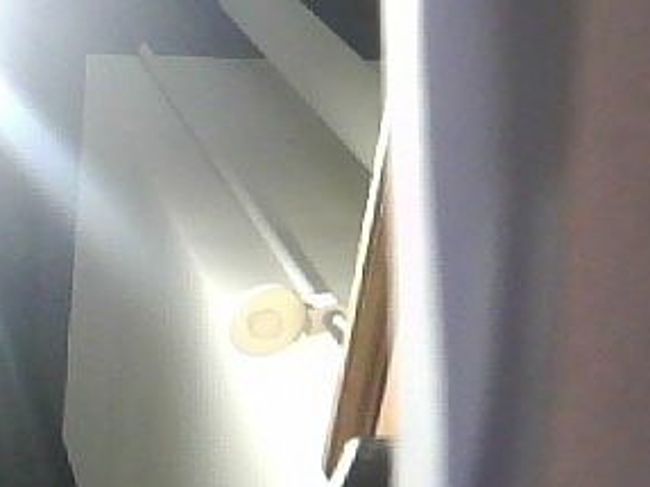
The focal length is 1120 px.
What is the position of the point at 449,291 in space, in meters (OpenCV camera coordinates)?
(0.015, 0.006, 0.135)

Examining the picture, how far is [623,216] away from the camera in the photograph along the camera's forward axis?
0.310 meters

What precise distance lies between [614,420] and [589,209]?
0.060 meters

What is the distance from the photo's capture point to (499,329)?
0.164 metres

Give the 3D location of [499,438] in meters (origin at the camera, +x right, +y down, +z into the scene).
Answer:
(0.021, 0.024, 0.135)

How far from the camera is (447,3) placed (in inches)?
4.52

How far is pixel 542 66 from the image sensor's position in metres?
0.271

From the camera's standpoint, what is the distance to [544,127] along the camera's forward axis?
0.888ft

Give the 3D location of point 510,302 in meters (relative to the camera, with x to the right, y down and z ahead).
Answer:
(0.027, 0.009, 0.163)

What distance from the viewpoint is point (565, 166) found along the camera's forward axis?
304mm

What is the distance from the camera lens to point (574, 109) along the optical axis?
12.41 inches

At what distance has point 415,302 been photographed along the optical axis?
0.307 ft

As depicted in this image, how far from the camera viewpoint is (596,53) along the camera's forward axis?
0.312m
